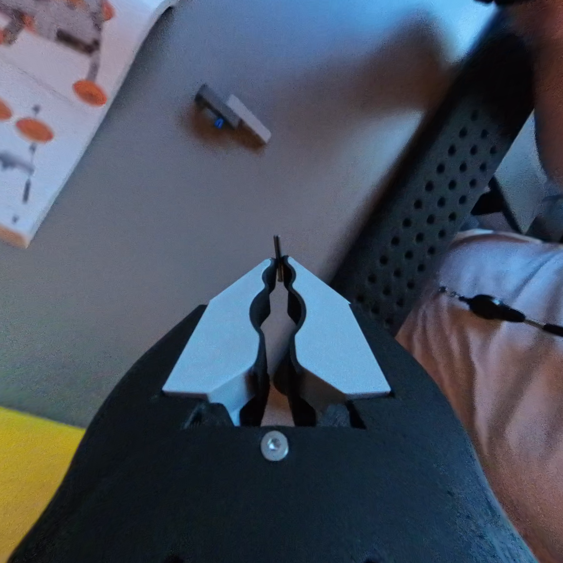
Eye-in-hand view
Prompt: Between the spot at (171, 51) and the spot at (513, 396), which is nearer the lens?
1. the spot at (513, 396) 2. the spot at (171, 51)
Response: 2

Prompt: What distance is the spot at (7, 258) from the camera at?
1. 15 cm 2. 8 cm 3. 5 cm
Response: 1

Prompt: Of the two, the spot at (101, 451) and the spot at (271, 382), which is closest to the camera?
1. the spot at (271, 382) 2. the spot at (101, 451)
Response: 2

